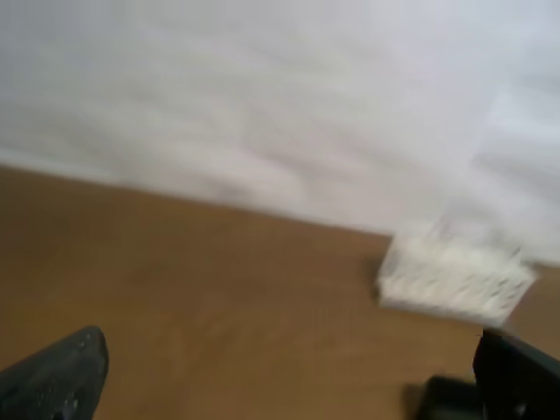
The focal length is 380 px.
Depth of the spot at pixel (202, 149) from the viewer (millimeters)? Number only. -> 615
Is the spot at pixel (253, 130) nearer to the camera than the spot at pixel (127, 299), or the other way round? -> spot at pixel (127, 299)
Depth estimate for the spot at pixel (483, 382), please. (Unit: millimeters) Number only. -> 89
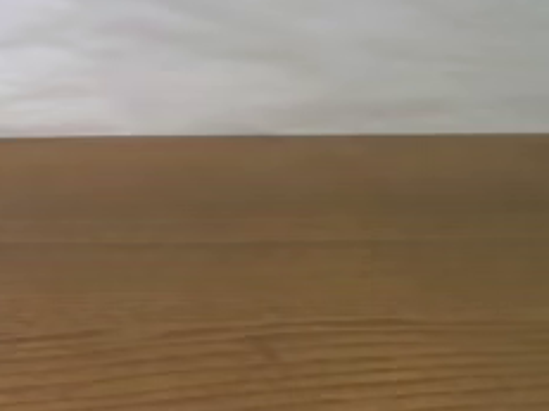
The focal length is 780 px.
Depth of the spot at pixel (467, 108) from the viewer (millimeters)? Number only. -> 711
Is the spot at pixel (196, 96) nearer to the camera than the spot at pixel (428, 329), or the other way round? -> spot at pixel (428, 329)
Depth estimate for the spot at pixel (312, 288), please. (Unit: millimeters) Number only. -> 470
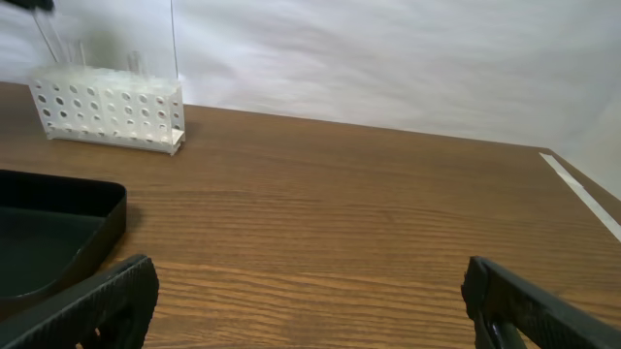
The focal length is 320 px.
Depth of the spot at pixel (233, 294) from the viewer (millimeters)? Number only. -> 280
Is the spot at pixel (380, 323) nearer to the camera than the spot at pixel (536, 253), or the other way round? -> spot at pixel (380, 323)
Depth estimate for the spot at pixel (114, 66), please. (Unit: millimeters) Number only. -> 570
